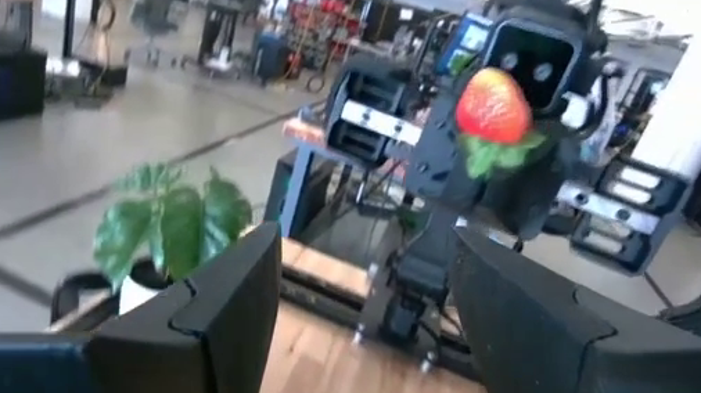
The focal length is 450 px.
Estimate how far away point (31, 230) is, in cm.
212.5
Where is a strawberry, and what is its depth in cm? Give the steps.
Location: (493, 114)
Endpoints: (463, 95), (531, 118)
Size in pixels = √((531 − 463)² + (118 − 95)²) = 72 px
Physical size ≈ 2.3 cm
Distance from the camera = focal length × physical size ÷ size in pixels = 450 × 2.3 ÷ 72 = 14.4 cm
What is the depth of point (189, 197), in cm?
49.0
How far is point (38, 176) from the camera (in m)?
2.605
